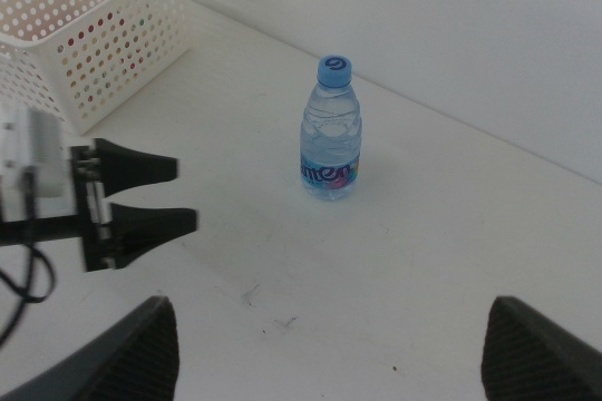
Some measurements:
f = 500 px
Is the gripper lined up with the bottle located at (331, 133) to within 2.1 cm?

No

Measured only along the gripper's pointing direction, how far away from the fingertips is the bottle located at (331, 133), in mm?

About 384 mm along the axis.

